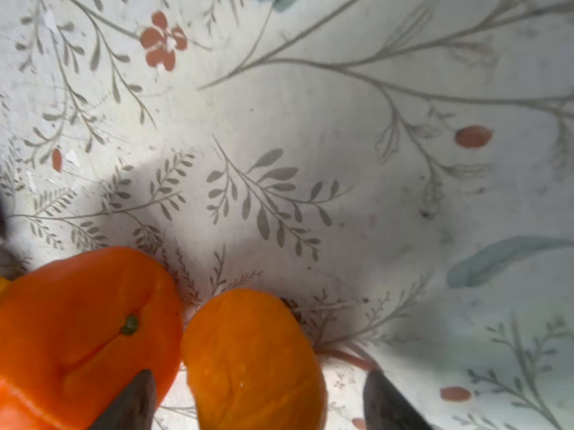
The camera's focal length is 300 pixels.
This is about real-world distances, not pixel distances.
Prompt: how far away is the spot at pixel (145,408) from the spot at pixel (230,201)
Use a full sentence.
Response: The estimated distance from the spot at pixel (145,408) to the spot at pixel (230,201) is 67 mm.

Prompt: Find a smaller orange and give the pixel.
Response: (250,362)

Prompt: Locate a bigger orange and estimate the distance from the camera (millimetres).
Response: (57,358), 80 mm

